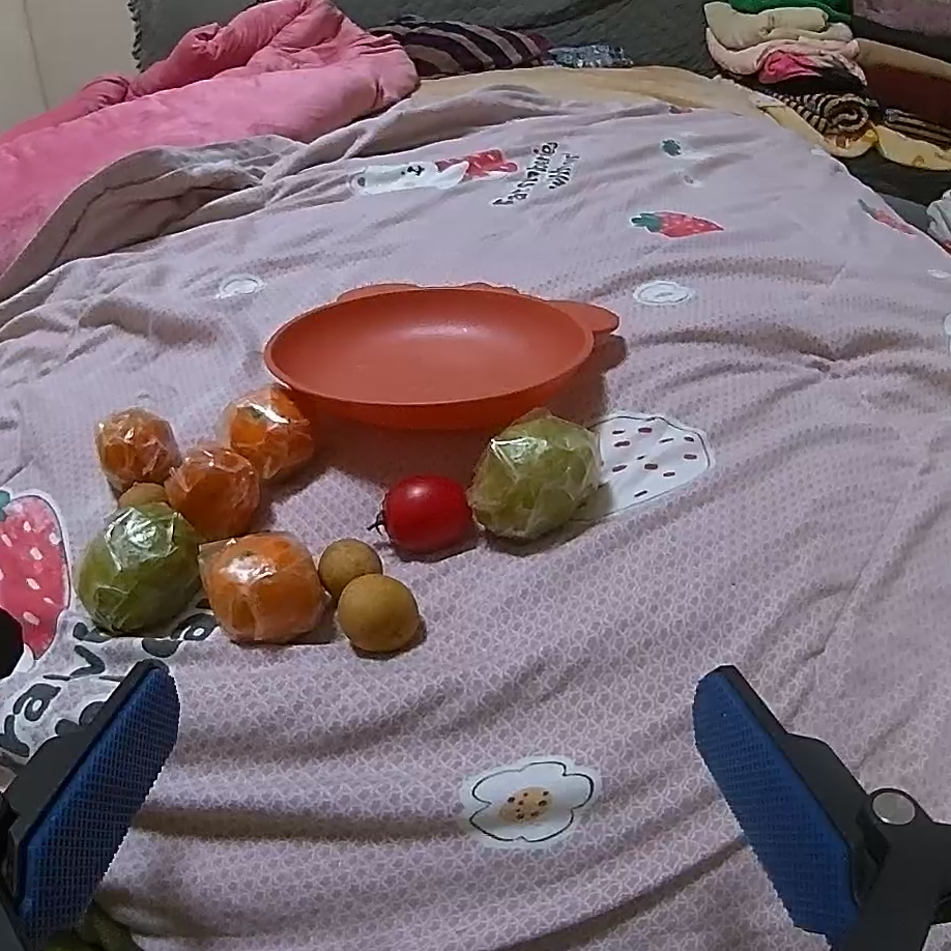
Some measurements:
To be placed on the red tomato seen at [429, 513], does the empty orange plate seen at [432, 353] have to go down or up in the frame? down
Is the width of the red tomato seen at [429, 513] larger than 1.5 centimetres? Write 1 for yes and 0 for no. 1
